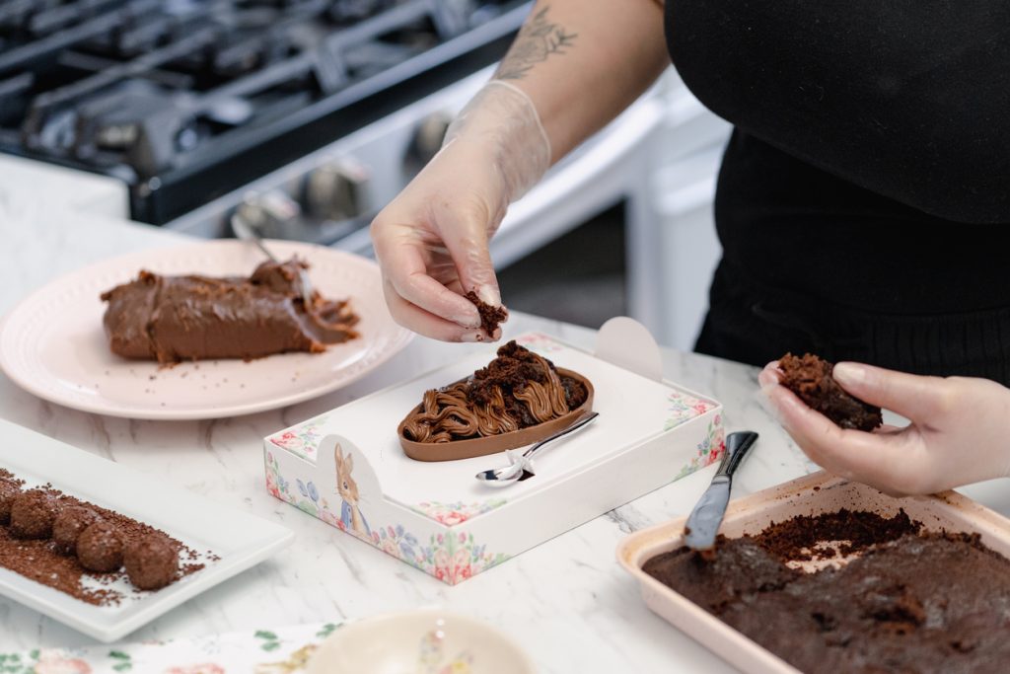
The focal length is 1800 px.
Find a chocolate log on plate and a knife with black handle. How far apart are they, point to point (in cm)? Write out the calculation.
Chocolate log on plate: pixel (221, 317), depth ≈ 125.2 cm
Knife with black handle: pixel (717, 494), depth ≈ 100.9 cm
Difference across the image ≈ 33.2 cm
Depth difference = 125.2 - 100.9 = 24.3 cm
Total distance = sqrt(difference across the image^2 + depth difference^2) = sqrt(33.2^2 + 24.3^2) = 41.1 cm
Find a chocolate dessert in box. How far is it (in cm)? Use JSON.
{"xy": [450, 492], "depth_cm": 101.7}
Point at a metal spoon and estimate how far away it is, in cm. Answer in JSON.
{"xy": [527, 457], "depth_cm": 104.3}
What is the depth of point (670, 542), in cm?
96.5
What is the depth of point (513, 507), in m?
1.002
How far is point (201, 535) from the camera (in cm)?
101.9
